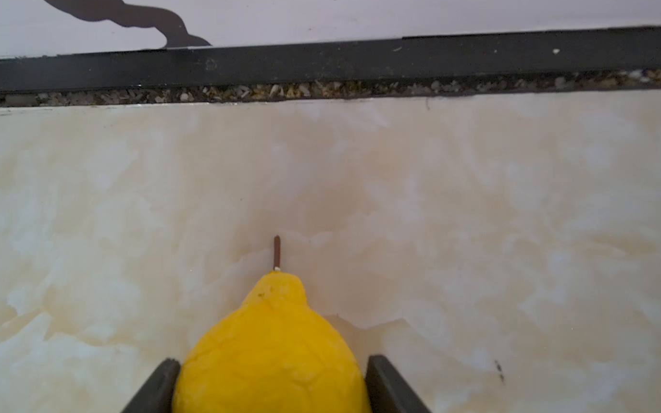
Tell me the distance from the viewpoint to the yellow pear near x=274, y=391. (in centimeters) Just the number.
7.2

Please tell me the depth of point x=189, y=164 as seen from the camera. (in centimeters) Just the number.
13.3

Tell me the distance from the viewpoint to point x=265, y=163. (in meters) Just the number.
0.136

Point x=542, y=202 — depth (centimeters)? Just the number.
14.2

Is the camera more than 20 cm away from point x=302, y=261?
No.

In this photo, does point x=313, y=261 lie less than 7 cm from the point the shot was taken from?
No.

